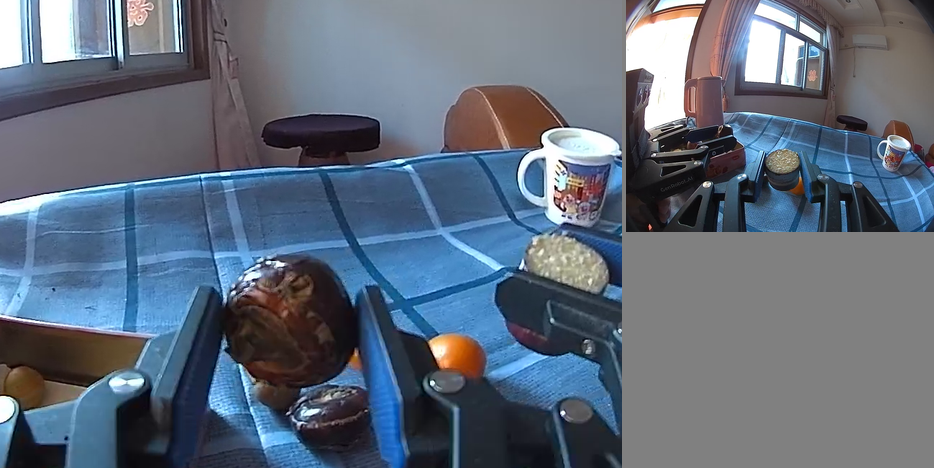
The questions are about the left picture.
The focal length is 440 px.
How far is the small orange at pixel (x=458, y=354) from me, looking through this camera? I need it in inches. 9 inches
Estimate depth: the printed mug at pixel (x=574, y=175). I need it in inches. 16 inches
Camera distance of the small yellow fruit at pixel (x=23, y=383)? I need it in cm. 20 centimeters
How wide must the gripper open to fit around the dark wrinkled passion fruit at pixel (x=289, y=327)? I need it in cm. 4 centimeters
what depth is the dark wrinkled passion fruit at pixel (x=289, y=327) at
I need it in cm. 11 centimeters
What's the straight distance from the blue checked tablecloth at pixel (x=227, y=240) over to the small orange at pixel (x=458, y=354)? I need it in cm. 24 centimeters
